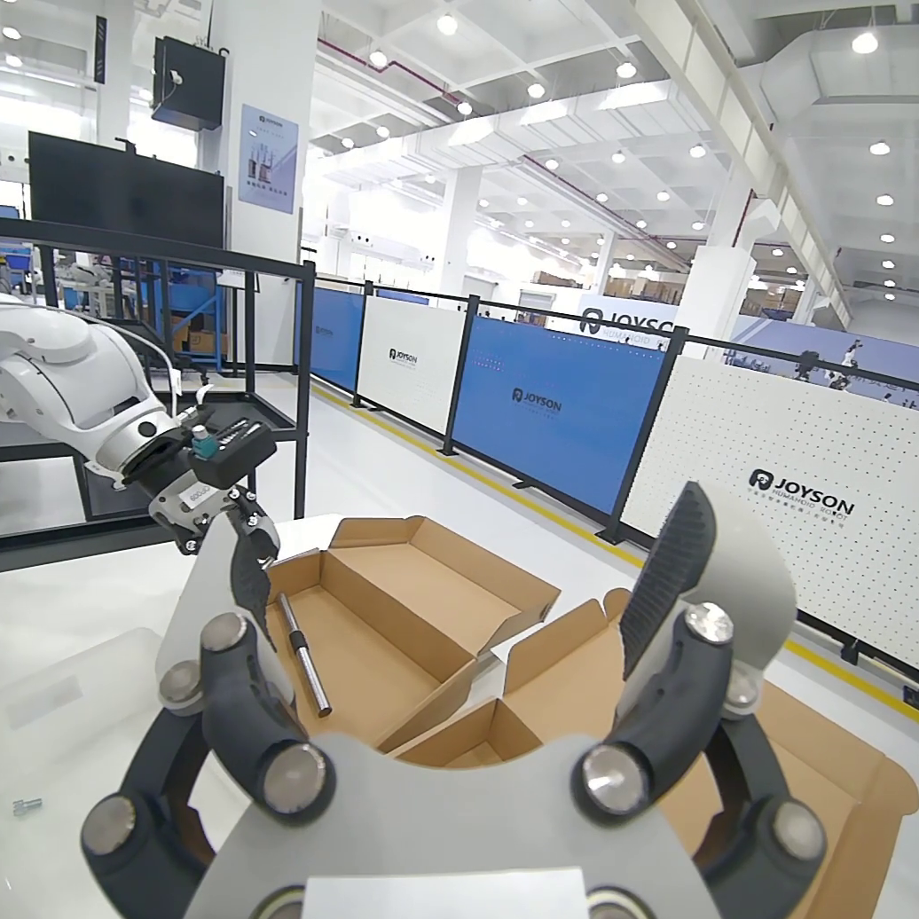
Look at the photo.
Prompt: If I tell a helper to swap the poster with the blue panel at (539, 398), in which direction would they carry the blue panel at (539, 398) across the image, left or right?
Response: left

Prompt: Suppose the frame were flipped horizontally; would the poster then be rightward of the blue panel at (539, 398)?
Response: yes

